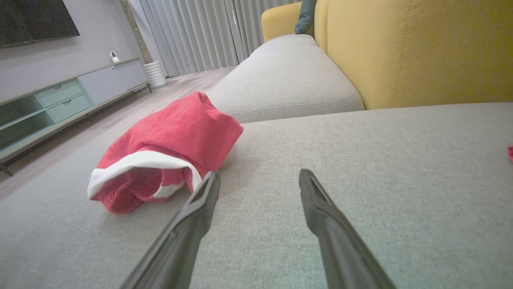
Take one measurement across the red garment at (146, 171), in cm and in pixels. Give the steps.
Physical size ~ 16.4 cm
Opposite edges: (106, 207), (217, 110)
Size in the image = sqrt((217 - 106)**2 + (207 - 110)**2) = 147 px
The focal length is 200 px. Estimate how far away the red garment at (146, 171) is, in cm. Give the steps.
Distance from the camera = focal length * physical size / size in the image = 200 * 16.4 / 147 = 22.3 cm
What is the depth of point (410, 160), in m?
0.213
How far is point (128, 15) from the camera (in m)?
2.760
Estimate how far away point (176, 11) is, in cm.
318.9
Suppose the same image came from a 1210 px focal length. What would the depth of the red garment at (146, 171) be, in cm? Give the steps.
Distance from the camera = focal length * physical size / size in the image = 1210 * 16.4 / 147 = 135.0 cm
